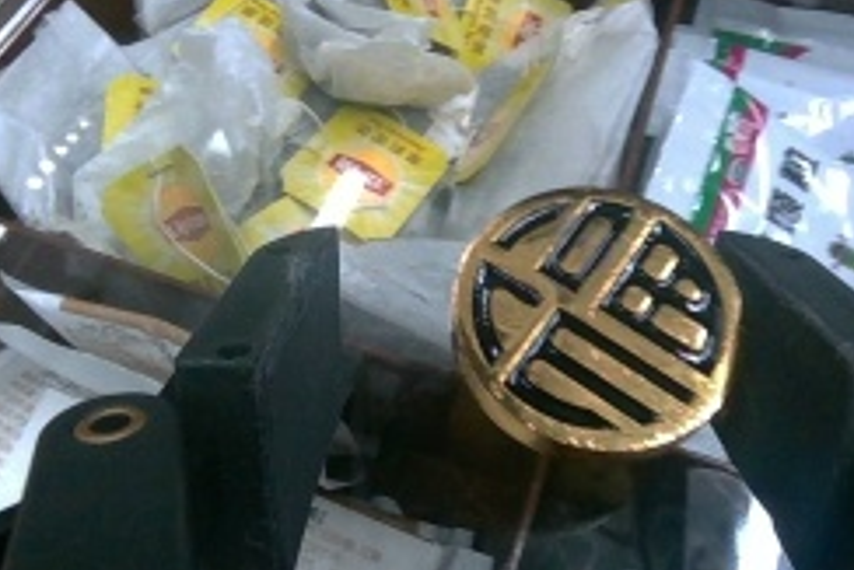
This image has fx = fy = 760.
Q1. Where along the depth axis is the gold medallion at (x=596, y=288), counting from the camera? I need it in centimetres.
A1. Approx. 7.5 centimetres

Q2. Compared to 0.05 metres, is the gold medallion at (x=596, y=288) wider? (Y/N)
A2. N

